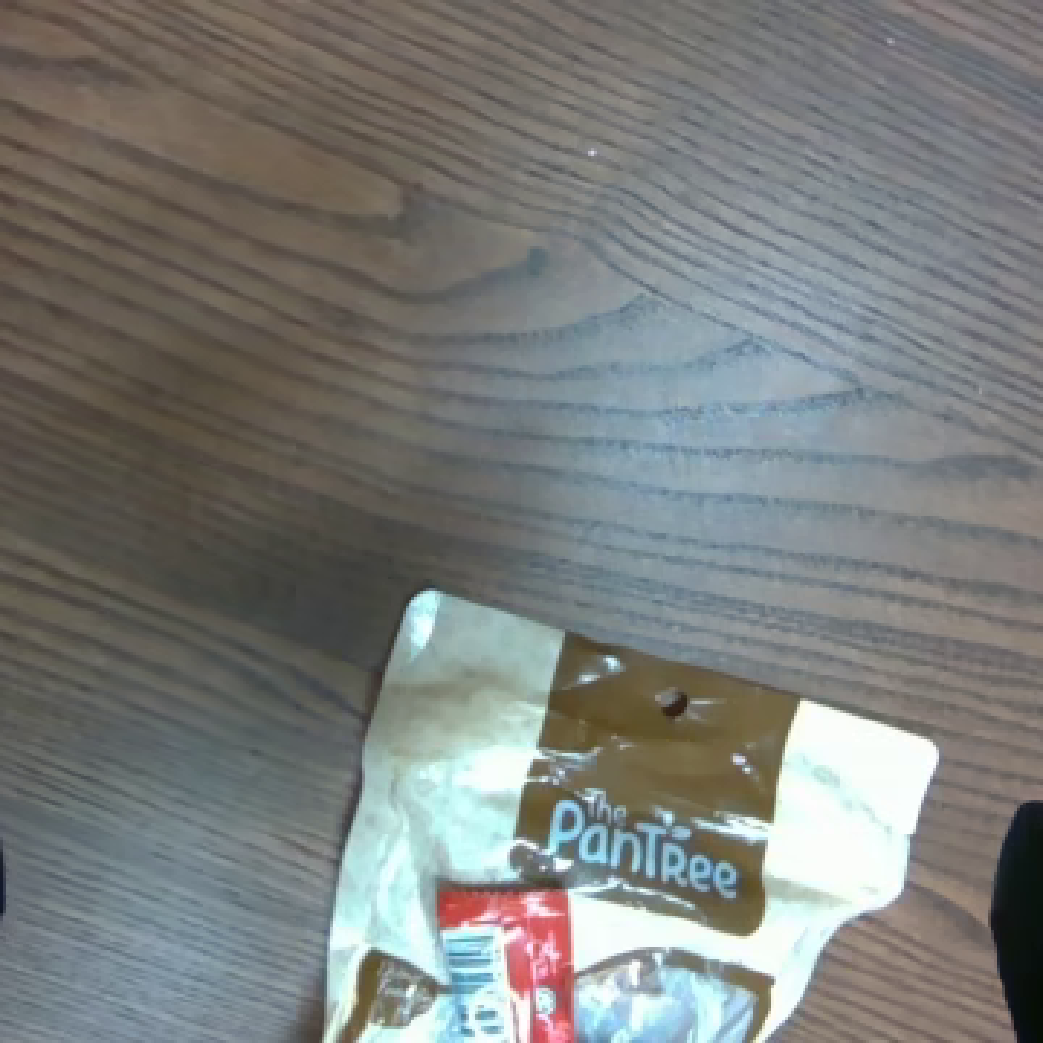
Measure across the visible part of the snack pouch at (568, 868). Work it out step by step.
Real size ~ 13.5 cm
Endpoints: (358, 808), (823, 942)
Apparent size = sqrt((823 - 358)**2 + (942 - 808)**2) = 484 px
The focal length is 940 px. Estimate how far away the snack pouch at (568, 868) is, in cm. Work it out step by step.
Distance from the camera = focal length * real size / apparent size = 940 * 13.5 / 484 = 26.2 cm
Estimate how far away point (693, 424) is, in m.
0.25
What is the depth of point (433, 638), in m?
0.26
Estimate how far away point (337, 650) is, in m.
0.26
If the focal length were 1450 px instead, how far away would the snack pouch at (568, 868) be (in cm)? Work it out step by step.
Distance from the camera = focal length * real size / apparent size = 1450 * 13.5 / 484 = 40.4 cm
